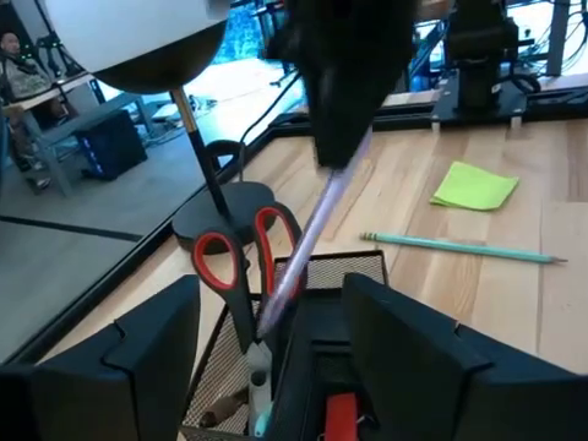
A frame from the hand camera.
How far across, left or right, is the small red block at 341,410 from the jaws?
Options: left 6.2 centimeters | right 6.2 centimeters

right 6.2 centimeters

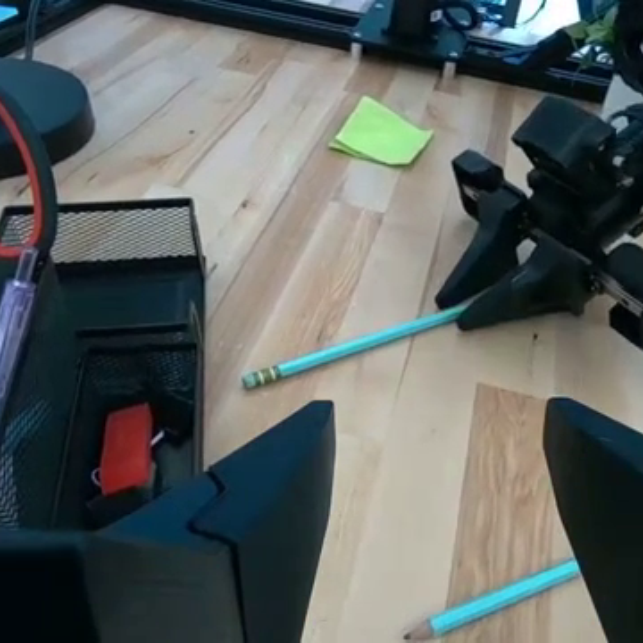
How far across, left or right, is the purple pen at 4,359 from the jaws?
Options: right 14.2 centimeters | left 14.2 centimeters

left 14.2 centimeters

